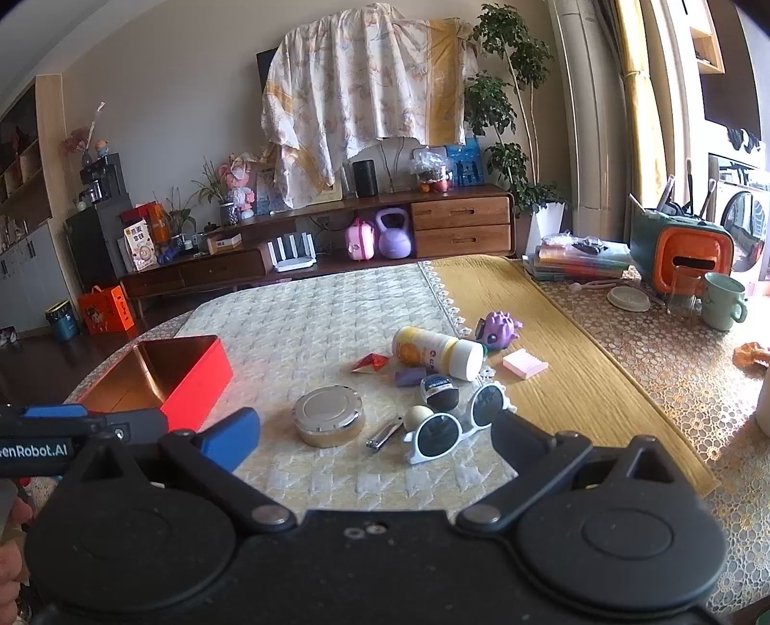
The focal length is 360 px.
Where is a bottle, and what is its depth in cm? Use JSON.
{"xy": [453, 356], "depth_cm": 39.4}
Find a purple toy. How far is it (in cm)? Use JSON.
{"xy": [495, 331], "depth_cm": 43.4}
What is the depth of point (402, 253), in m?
1.838
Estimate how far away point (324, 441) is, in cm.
34.2
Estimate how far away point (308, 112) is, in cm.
170.8
